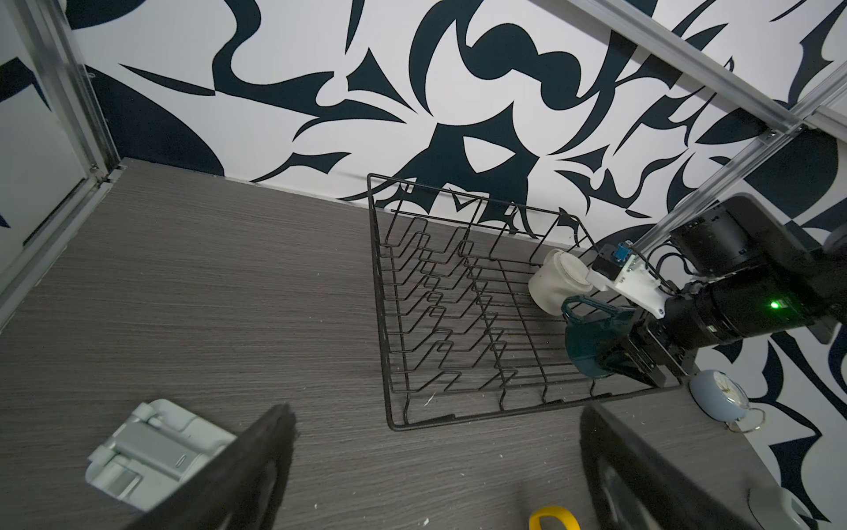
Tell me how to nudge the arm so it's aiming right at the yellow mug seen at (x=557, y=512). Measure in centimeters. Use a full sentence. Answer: For a straight-on approach to the yellow mug seen at (x=557, y=512), shift the end effector 13 cm right and 27 cm down.
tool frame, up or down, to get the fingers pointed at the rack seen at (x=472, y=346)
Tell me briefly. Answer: The gripper should go down.
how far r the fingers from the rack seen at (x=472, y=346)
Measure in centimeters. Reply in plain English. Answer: Distance from the fingertips to the rack seen at (x=472, y=346): 37 cm.
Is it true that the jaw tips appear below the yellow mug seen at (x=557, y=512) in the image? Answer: No.
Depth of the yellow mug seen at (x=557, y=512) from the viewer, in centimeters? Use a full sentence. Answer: From the lens, the yellow mug seen at (x=557, y=512) is about 30 cm away.
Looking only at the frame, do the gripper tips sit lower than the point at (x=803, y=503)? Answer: No.
